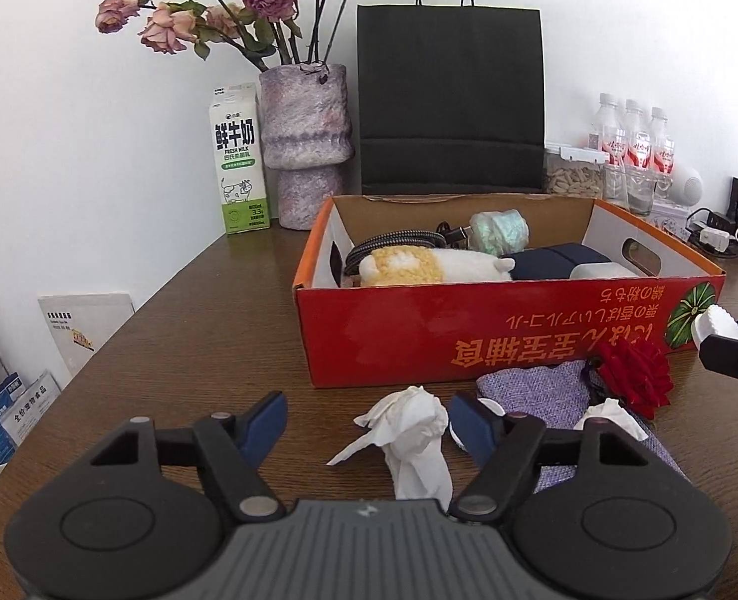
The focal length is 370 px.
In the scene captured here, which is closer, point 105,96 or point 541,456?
point 541,456

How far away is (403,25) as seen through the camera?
0.40 m

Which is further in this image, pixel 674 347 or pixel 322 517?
pixel 674 347

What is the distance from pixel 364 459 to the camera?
0.18 metres

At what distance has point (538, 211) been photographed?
1.314 ft

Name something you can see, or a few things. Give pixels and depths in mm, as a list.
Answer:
- purple cloth (542, 396): 198 mm
- red cardboard box (471, 340): 210 mm
- milk carton (237, 166): 510 mm
- crumpled white tissue (412, 435): 152 mm
- black paper bag (451, 101): 439 mm

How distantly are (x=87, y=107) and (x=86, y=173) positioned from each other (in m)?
0.15

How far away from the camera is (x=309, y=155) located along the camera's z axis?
18.50 inches

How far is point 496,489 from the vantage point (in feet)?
0.21

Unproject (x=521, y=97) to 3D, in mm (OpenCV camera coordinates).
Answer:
(204, -272, 415)

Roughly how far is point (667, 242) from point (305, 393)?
347mm

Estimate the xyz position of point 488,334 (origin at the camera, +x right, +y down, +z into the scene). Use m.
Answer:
(0.070, 0.020, 0.208)

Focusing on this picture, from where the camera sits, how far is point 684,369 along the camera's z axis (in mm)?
208

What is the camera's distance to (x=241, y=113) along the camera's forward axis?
476 mm

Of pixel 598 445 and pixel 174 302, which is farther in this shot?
pixel 174 302

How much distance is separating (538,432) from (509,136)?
465 mm

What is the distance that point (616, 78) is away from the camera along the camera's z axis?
0.47 m

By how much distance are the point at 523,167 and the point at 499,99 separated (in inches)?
3.99
